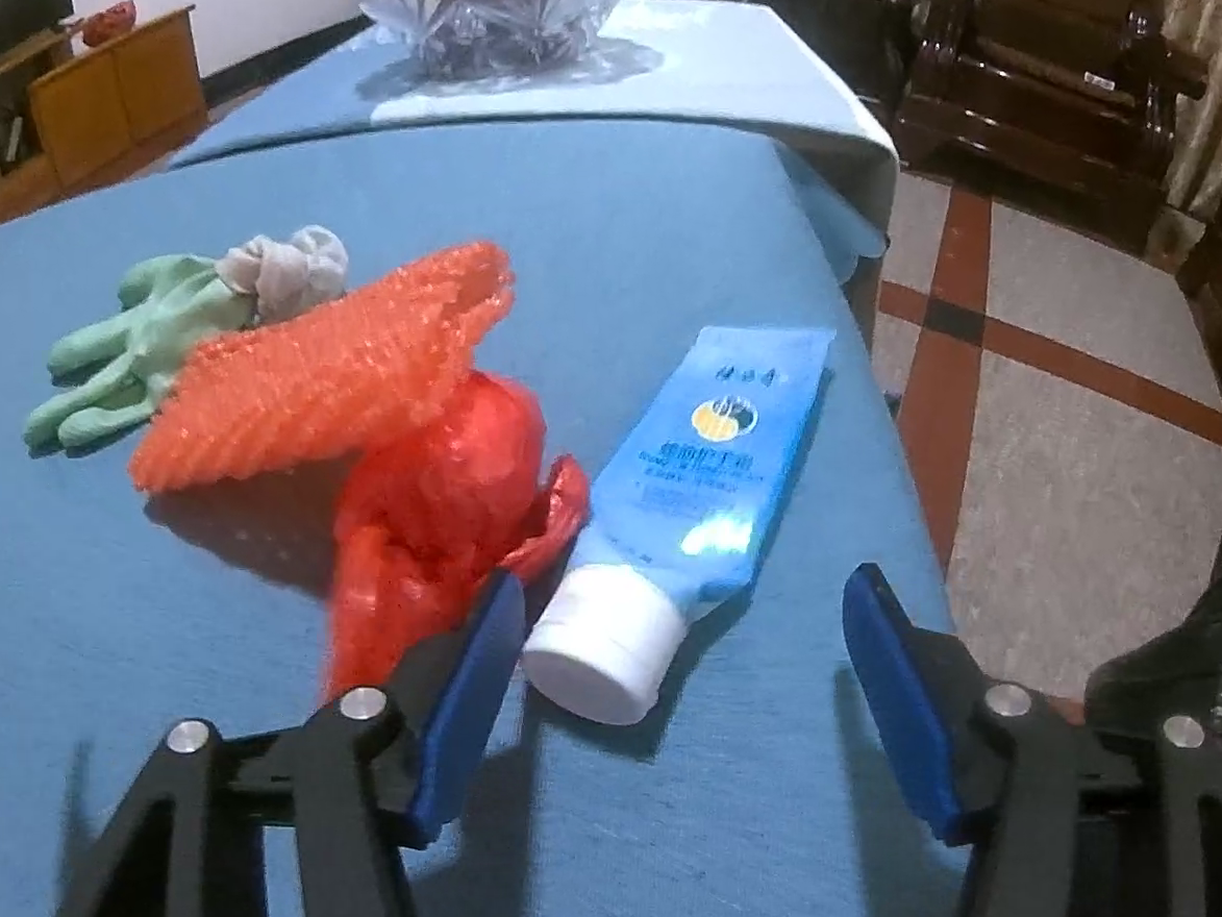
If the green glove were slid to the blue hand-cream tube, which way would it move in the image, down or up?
down
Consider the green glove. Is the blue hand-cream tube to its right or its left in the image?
right
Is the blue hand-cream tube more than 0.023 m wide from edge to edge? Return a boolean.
True
